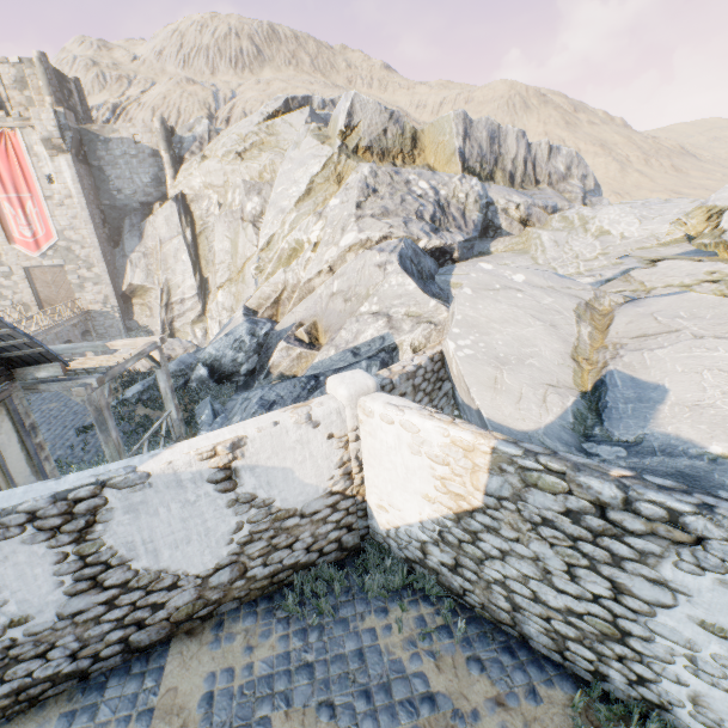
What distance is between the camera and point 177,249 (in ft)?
104

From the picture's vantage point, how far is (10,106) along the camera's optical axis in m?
31.5

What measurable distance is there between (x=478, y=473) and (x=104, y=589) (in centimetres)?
515

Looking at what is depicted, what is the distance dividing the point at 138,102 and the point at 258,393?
79.8 meters

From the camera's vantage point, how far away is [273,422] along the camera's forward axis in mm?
5562

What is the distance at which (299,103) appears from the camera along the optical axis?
34335 millimetres

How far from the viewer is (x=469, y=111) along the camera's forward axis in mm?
66221

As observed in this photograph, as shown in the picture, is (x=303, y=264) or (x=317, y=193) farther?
(x=317, y=193)

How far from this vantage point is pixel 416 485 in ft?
18.8

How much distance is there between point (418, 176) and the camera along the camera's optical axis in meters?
17.7

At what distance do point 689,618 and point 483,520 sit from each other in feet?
7.03

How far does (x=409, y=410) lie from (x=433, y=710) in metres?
3.66

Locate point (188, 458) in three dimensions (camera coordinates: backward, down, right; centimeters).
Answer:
(-512, 126, -235)

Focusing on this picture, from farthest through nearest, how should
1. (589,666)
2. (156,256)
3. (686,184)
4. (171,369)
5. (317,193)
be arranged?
1. (686,184)
2. (156,256)
3. (317,193)
4. (171,369)
5. (589,666)

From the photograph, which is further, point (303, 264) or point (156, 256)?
point (156, 256)

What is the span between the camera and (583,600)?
4492 millimetres

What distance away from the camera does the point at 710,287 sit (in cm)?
806

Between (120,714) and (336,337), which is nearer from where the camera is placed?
(120,714)

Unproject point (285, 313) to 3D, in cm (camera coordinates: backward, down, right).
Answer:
(-1714, -225, -353)

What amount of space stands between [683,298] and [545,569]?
494 cm

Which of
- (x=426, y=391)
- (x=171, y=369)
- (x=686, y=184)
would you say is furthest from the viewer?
(x=686, y=184)

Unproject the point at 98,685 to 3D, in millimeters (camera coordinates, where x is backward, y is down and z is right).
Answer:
(-5255, 4397, -3628)

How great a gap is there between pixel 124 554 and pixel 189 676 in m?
1.94
